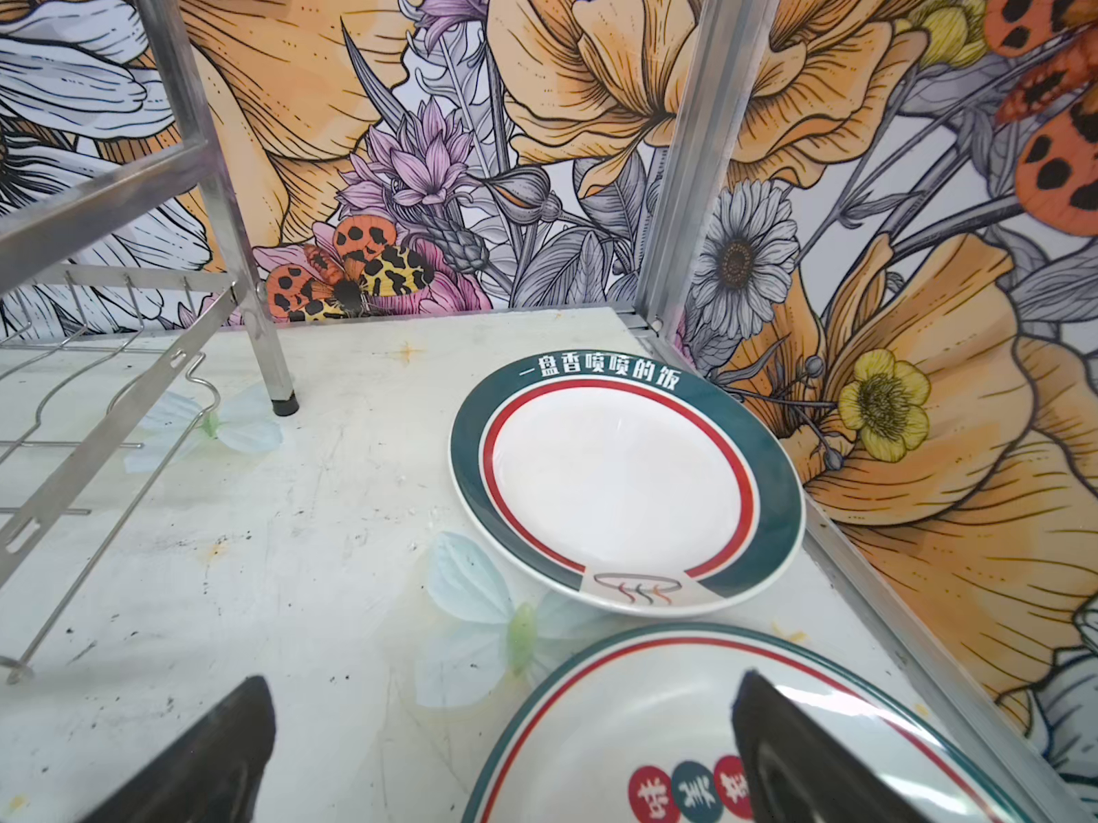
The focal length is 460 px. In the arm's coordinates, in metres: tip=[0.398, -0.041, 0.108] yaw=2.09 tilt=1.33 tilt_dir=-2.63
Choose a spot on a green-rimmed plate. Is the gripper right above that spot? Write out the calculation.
Green-rimmed plate: pixel (623, 479)
Spot straight below the gripper: (496, 811)
Gap right in the picture ≈ 0.077 m
Gap up in the picture ≈ 0.162 m
Picture right, in the arm's axes = (cos(yaw), sin(yaw)) = (cos(2.09), sin(2.09)) = (-0.496, 0.868)
Picture up, in the arm's axes = (-sin(yaw), cos(yaw)) = (-0.868, -0.496)
Move = gap right · picture right + gap up · picture up = 0.077 · (-0.496, 0.868) + 0.162 · (-0.868, -0.496) = (-0.179, -0.014) m
New position = tip + move = (0.398, -0.041) + (-0.179, -0.014) = (0.219, -0.055) m
Length of the move = √((-0.179)² + (-0.014)²) = 0.180 m
Lined up (within 0.02 m)? 0.180 ≥ 0.02, so no
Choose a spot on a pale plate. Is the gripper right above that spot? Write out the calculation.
Pale plate: pixel (614, 749)
Spot straight below the gripper: (496, 811)
Gap right in the picture ≈ 0.048 m
Gap up in the picture ≈ 0.025 m
Picture right, in the arm's axes = (cos(yaw), sin(yaw)) = (cos(2.09), sin(2.09)) = (-0.496, 0.868)
Picture up, in the arm's axes = (-sin(yaw), cos(yaw)) = (-0.868, -0.496)
Move = gap right · picture right + gap up · picture up = 0.048 · (-0.496, 0.868) + 0.025 · (-0.868, -0.496) = (-0.046, 0.029) m
New position = tip + move = (0.398, -0.041) + (-0.046, 0.029) = (0.352, -0.012) m
Length of the move = √((-0.046)² + 0.029²) = 0.054 m
Lined up (within 0.02 m)? 0.054 ≥ 0.02, so no
